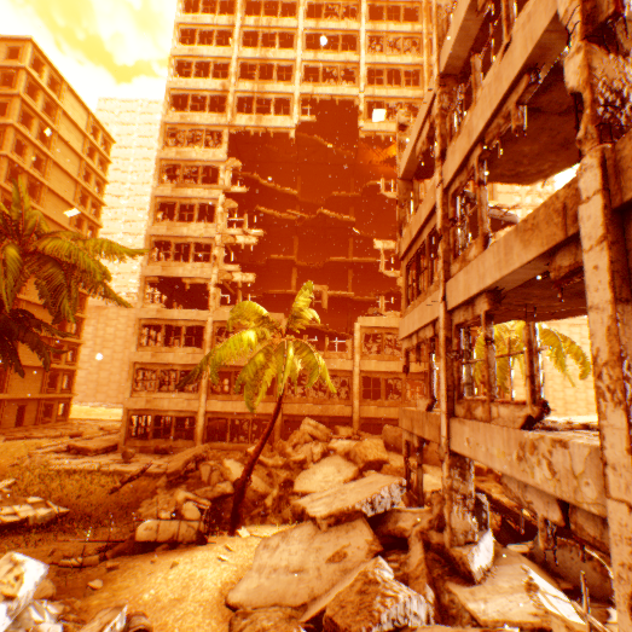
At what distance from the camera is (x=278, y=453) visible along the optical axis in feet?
68.9

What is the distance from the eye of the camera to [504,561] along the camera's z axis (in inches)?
307

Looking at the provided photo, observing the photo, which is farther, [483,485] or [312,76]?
[312,76]

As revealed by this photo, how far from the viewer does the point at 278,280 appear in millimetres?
39089

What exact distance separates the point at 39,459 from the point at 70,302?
47.2ft

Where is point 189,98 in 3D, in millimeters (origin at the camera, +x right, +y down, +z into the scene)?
(-9809, -16834, 29932)

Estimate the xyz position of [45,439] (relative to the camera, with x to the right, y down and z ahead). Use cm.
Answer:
(-1931, 878, 2785)

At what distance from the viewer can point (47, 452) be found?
24497 mm

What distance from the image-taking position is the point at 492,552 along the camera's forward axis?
314 inches

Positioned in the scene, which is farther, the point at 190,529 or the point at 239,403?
the point at 239,403

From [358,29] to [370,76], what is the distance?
3484mm

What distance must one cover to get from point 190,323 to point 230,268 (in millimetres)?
4652

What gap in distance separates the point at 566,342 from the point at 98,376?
7312 cm

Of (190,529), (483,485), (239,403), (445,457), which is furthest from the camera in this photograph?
(239,403)

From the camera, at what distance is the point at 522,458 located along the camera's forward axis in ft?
17.5

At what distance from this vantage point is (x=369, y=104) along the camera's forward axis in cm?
3099

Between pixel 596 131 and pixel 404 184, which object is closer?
pixel 596 131

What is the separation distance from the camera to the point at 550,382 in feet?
229

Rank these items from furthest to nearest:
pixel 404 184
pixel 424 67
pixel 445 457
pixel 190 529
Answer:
pixel 424 67 → pixel 404 184 → pixel 190 529 → pixel 445 457

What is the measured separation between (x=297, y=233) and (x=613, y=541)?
108 ft

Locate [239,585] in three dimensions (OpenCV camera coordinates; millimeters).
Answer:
(-1661, 5882, 8494)

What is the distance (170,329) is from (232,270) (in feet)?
27.8

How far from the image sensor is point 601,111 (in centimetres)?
409
